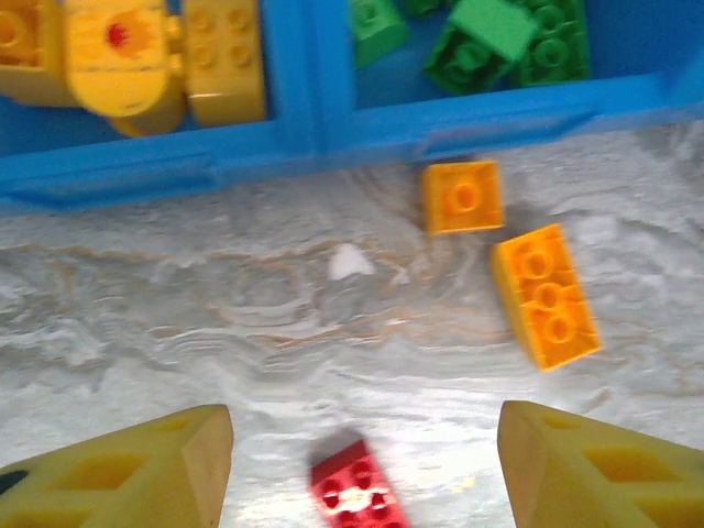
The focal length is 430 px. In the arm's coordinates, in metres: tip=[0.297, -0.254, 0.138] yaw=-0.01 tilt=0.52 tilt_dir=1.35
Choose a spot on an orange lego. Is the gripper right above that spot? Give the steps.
Orange lego: pixel (534, 270)
Where the gripper would land: (333, 351)
Offset right in the picture ≈ 0.094 m
Offset up in the picture ≈ 0.039 m
Picture right, in the arm's axes = (cos(yaw), sin(yaw)) = (cos(-0.01), sin(-0.01)) = (1.000, -0.010)
Picture up, in the arm's axes = (-sin(yaw), cos(yaw)) = (0.010, 1.000)
Move = offset right × picture right + offset up × picture up = 0.094 × (1.000, -0.010) + 0.039 × (0.010, 1.000) = (0.094, 0.038) m
Target = tip + move = (0.297, -0.254) + (0.094, 0.038) = (0.391, -0.216) m
Distance to move = √(0.094² + 0.038²) = 0.101 m
Lined up (within 0.02 m)? 0.101 ≥ 0.02, so no
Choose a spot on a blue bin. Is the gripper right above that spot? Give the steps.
Blue bin: pixel (338, 116)
Where the gripper would land: (333, 351)
Offset right in the picture ≈ -0.002 m
Offset up in the picture ≈ 0.088 m
Picture right, in the arm's axes = (cos(yaw), sin(yaw)) = (cos(-0.01), sin(-0.01)) = (1.000, -0.010)
Picture up, in the arm's axes = (-sin(yaw), cos(yaw)) = (0.010, 1.000)
Move = offset right × picture right + offset up × picture up = -0.002 × (1.000, -0.010) + 0.088 × (0.010, 1.000) = (-0.001, 0.088) m
Target = tip + move = (0.297, -0.254) + (-0.001, 0.088) = (0.296, -0.166) m
Distance to move = √((-0.001)² + 0.088²) = 0.088 m
Lined up (within 0.02 m)? 0.088 ≥ 0.02, so no
